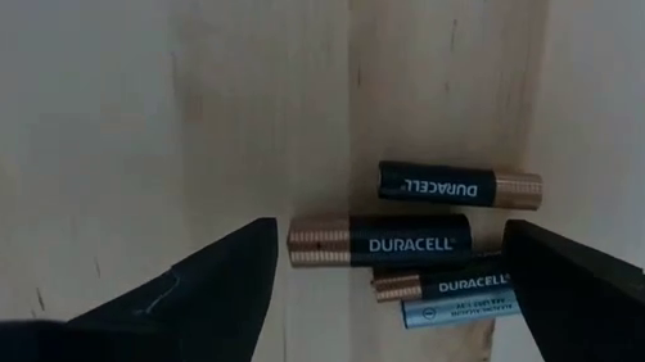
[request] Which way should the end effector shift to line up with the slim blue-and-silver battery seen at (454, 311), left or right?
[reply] right
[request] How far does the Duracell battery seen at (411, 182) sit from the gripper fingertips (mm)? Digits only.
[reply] 15
